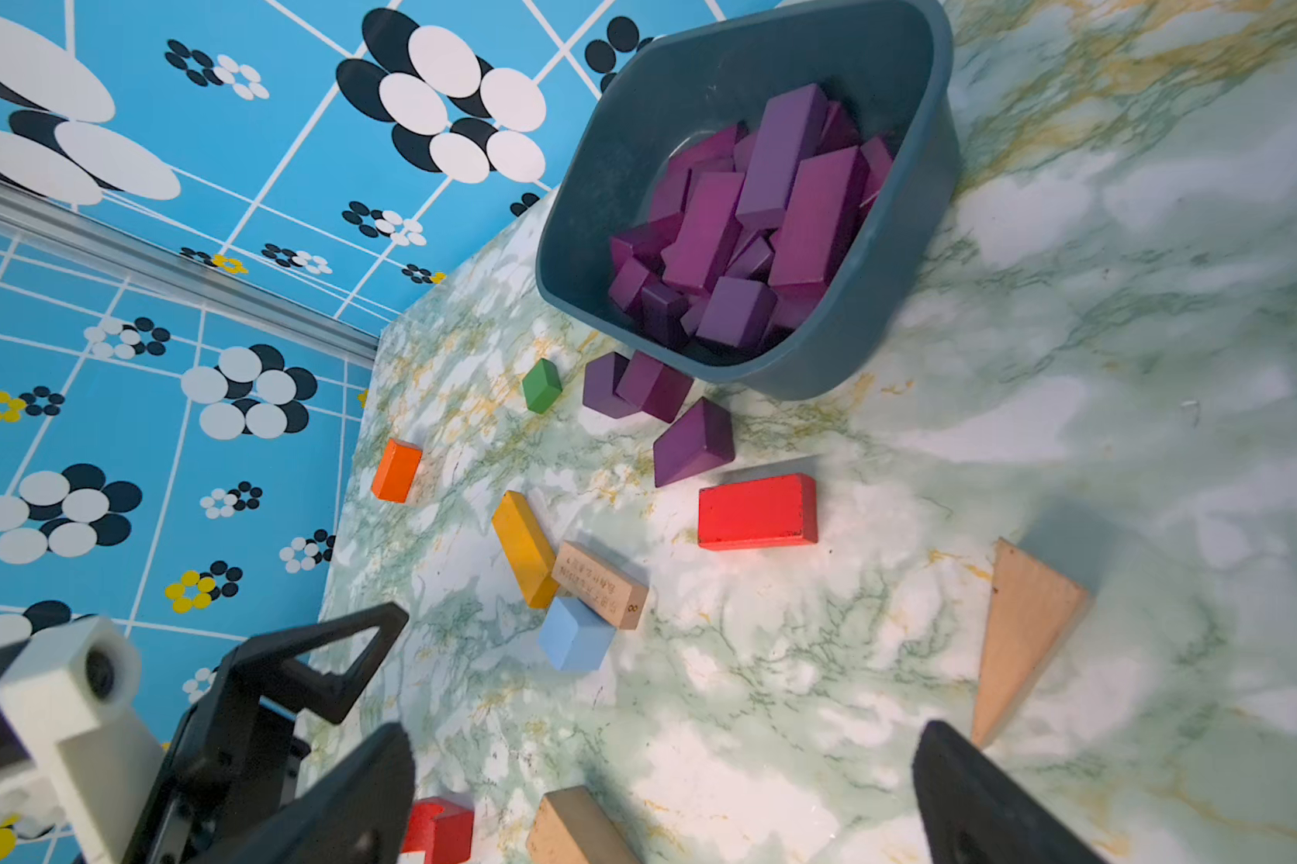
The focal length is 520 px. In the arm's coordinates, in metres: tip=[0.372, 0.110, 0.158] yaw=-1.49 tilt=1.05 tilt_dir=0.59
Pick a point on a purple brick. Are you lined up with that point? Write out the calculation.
Purple brick: pixel (793, 118)
Going straight down, the gripper lands at: (903, 720)
Error right in the image ≈ 0.009 m, after correcting for the viewing angle (in raw pixels, the point is left of the landing spot)
Error up in the image ≈ 0.248 m
Image right, in the arm's axes = (cos(yaw), sin(yaw)) = (cos(-1.49), sin(-1.49)) = (0.081, -0.997)
Image up, in the arm's axes = (-sin(yaw), cos(yaw)) = (0.997, 0.081)
Move = error right * image right + error up * image up = 0.009 * (0.081, -0.997) + 0.248 * (0.997, 0.081) = (0.248, 0.011) m
Goal = tip + move = (0.372, 0.110) + (0.248, 0.011) = (0.620, 0.121) m
Distance to move = sqrt(0.248^2 + 0.011^2) = 0.248 m
Lined up (within 0.02 m)? 0.248 >= 0.02, so no
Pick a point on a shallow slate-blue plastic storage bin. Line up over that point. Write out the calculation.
Shallow slate-blue plastic storage bin: pixel (870, 50)
Going straight down, the gripper lands at: (903, 720)
Error right in the image ≈ 0.047 m, after correcting for the viewing angle (in raw pixels, the point is left of the landing spot)
Error up in the image ≈ 0.255 m
Image right, in the arm's axes = (cos(yaw), sin(yaw)) = (cos(-1.49), sin(-1.49)) = (0.081, -0.997)
Image up, in the arm's axes = (-sin(yaw), cos(yaw)) = (0.997, 0.081)
Move = error right * image right + error up * image up = 0.047 * (0.081, -0.997) + 0.255 * (0.997, 0.081) = (0.258, -0.026) m
Goal = tip + move = (0.372, 0.110) + (0.258, -0.026) = (0.630, 0.084) m
Distance to move = sqrt(0.258^2 + (-0.026)^2) = 0.259 m
Lined up to begin with (within 0.02 m)? 0.259 >= 0.02, so no
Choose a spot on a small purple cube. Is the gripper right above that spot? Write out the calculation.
Small purple cube: pixel (653, 385)
Going straight down, the gripper lands at: (903, 720)
Error right in the image ≈ -0.100 m
Error up in the image ≈ 0.162 m
Image right, in the arm's axes = (cos(yaw), sin(yaw)) = (cos(-1.49), sin(-1.49)) = (0.081, -0.997)
Image up, in the arm's axes = (-sin(yaw), cos(yaw)) = (0.997, 0.081)
Move = error right * image right + error up * image up = -0.100 * (0.081, -0.997) + 0.162 * (0.997, 0.081) = (0.153, 0.113) m
Goal = tip + move = (0.372, 0.110) + (0.153, 0.113) = (0.525, 0.223) m
Distance to move = sqrt(0.153^2 + 0.113^2) = 0.190 m
Lined up (within 0.02 m)? 0.190 >= 0.02, so no
